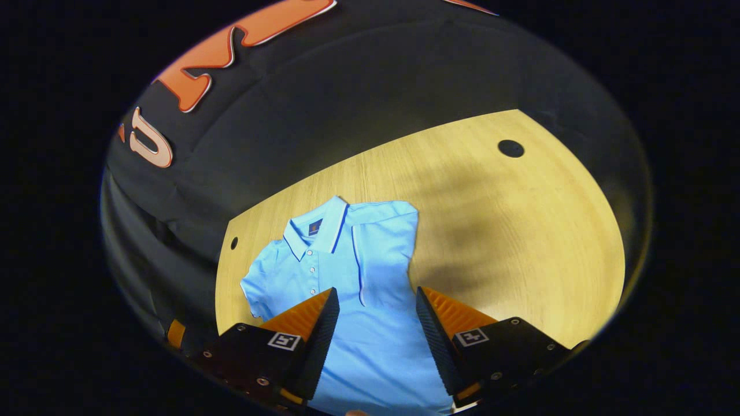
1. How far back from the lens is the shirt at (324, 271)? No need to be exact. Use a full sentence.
Measured from the camera, the shirt at (324, 271) is 30 cm away.
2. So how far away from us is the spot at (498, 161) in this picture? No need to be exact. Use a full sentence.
The distance from the camera to the spot at (498, 161) is 26 cm.
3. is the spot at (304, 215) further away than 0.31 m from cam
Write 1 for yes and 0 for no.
1
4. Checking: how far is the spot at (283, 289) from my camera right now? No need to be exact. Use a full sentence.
The spot at (283, 289) lies at roughly 32 cm from the camera.
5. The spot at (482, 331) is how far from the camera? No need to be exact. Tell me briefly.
The spot at (482, 331) is at a depth of 6 cm.
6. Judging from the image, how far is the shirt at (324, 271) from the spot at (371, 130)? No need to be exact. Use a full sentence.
The actual distance between the shirt at (324, 271) and the spot at (371, 130) is close to 33 cm.
